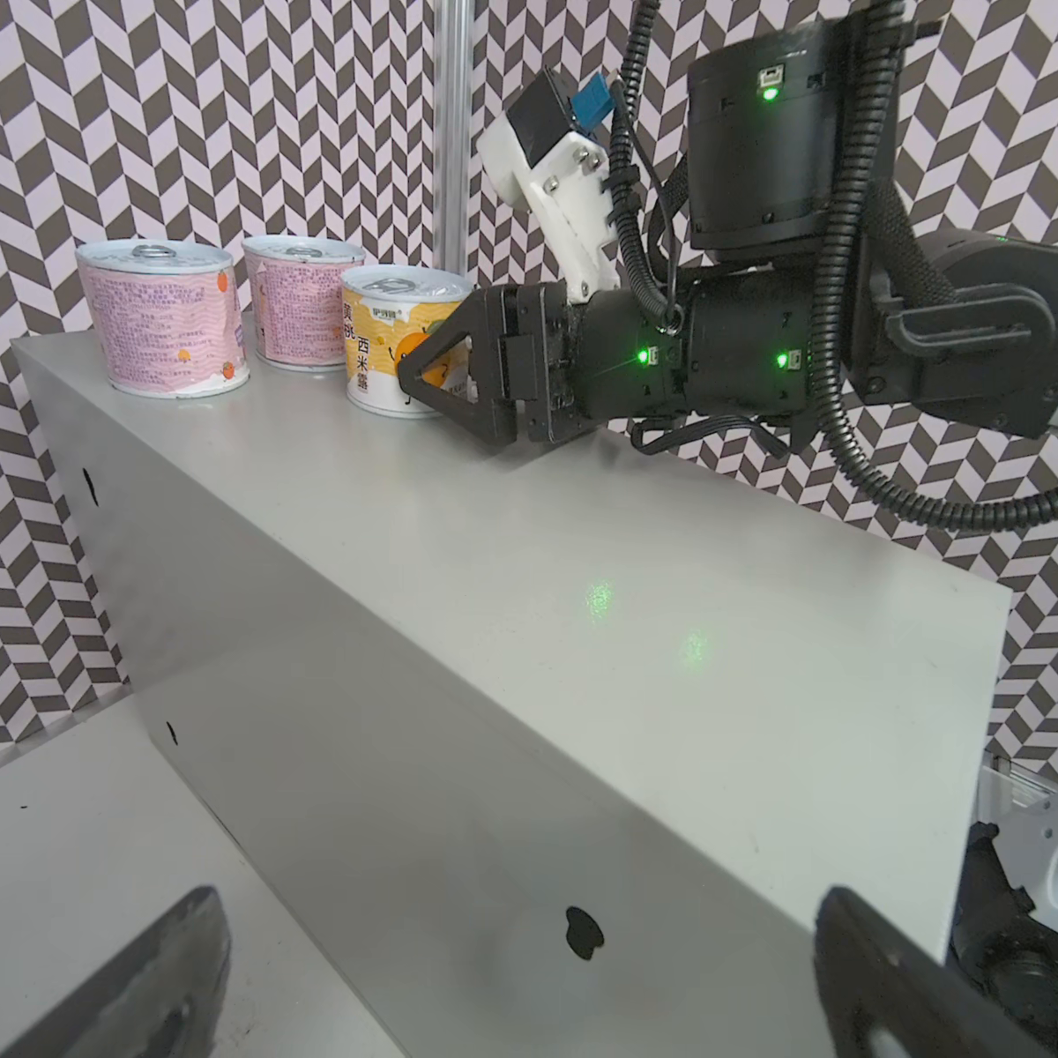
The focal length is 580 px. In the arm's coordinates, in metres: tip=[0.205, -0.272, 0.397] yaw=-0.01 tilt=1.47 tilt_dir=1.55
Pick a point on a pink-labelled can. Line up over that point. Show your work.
Pink-labelled can: pixel (160, 288)
Where the gripper would land: (493, 1027)
Gap right in the picture ≈ -0.175 m
Gap up in the picture ≈ 0.276 m
Picture right, in the arm's axes = (cos(yaw), sin(yaw)) = (cos(-0.01), sin(-0.01)) = (1.000, -0.010)
Picture up, in the arm's axes = (-sin(yaw), cos(yaw)) = (0.010, 1.000)
Move = gap right × picture right + gap up × picture up = -0.175 × (1.000, -0.010) + 0.276 × (0.010, 1.000) = (-0.172, 0.278) m
New position = tip + move = (0.205, -0.272) + (-0.172, 0.278) = (0.033, 0.006) m
Distance to move = √((-0.172)² + 0.278²) = 0.327 m
Lined up before moving (within 0.02 m)? 0.327 ≥ 0.02, so no
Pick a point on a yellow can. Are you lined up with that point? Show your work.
Yellow can: pixel (402, 299)
Where the gripper would land: (493, 1027)
Gap right in the picture ≈ -0.053 m
Gap up in the picture ≈ 0.284 m
Picture right, in the arm's axes = (cos(yaw), sin(yaw)) = (cos(-0.01), sin(-0.01)) = (1.000, -0.010)
Picture up, in the arm's axes = (-sin(yaw), cos(yaw)) = (0.010, 1.000)
Move = gap right × picture right + gap up × picture up = -0.053 × (1.000, -0.010) + 0.284 × (0.010, 1.000) = (-0.050, 0.285) m
New position = tip + move = (0.205, -0.272) + (-0.050, 0.285) = (0.155, 0.013) m
Distance to move = √((-0.050)² + 0.285²) = 0.289 m
Lined up (within 0.02 m)? 0.289 ≥ 0.02, so no
